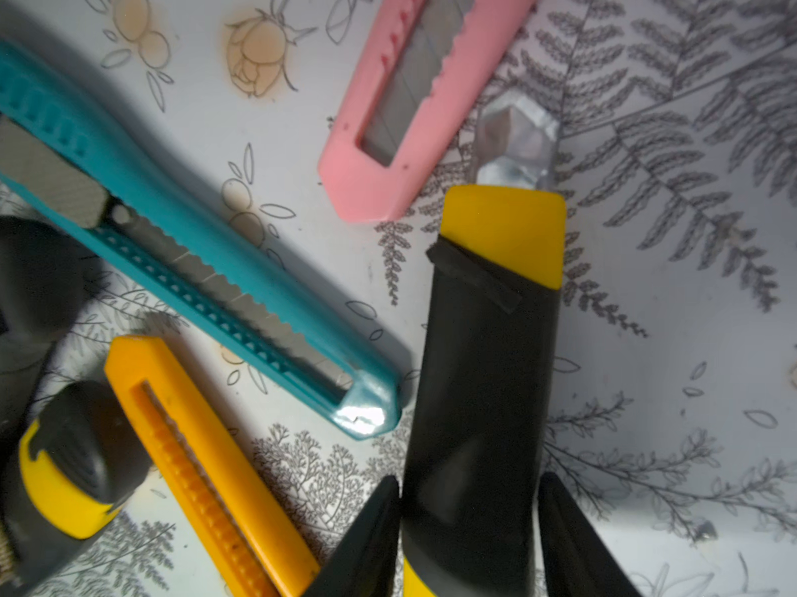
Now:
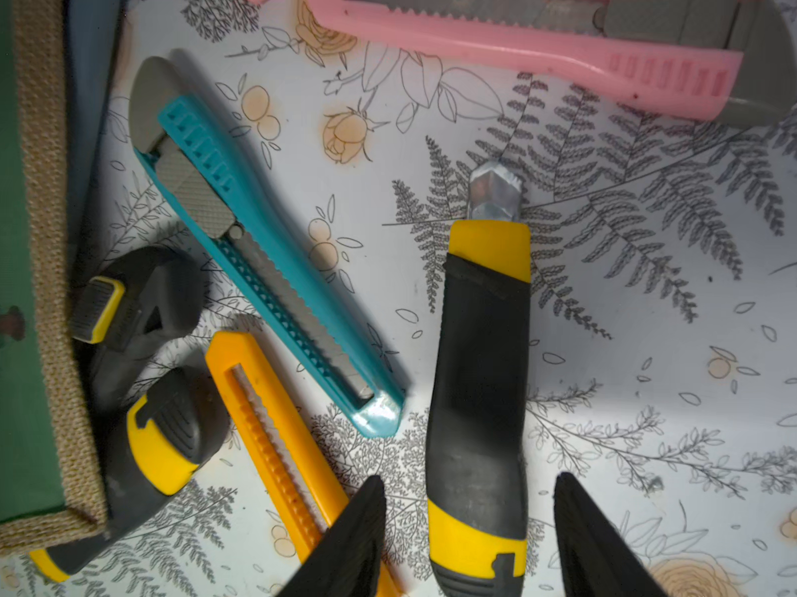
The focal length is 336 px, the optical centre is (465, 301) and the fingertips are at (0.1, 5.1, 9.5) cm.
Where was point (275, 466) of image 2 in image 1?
[206, 506]
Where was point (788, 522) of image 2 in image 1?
out of view
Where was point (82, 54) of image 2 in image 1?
out of view
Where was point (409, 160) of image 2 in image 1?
[347, 84]
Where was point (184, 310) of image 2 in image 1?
[40, 306]
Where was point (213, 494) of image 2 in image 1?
[148, 530]
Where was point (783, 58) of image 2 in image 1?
out of view
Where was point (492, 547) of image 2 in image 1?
out of view
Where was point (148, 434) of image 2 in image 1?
[41, 469]
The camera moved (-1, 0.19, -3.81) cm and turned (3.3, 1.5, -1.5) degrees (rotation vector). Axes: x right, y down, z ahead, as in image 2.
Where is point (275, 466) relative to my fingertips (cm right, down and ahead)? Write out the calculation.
Same point in image 1: (206, 506)
Lens distortion: small
With the camera's turn undone = (206, 506) rotated by (-3.3, -1.5, 1.5) degrees = (175, 531)
Disparity in x = 175 - 275 = -100 px
Pixels from centre = 175 - 465 = -290 px
Depth = (focal length × move right - pixels from centre × move ahead) / disparity = (336 × (-1) - (-290) × (-3.81)) / (-100) = (-336 - 1104.9) / (-100) = -1440.9 / (-100) = 14.4 cm
Right of the camera ≈ -8.1 cm
Down from the camera ≈ 6.6 cm
Offset = (right, down, depth) - fingertips = (-8.1, 6.6, 14.4) - (0.1, 5.1, 9.5) = (-8.2, 1.5, 4.9) cm
Between the fingers? no
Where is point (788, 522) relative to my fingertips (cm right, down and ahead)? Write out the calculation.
Same point in image 1: out of view, so can't triangulate
Estimated depth ≈ 12.7 cm
Right of the camera ≈ 12.2 cm
Down from the camera ≈ 7.8 cm
Offset = (right, down, depth) - fingertips = (12.2, 7.8, 12.7) - (0.1, 5.1, 9.5) = (12.1, 2.7, 3.2) cm
Between the fingers? no
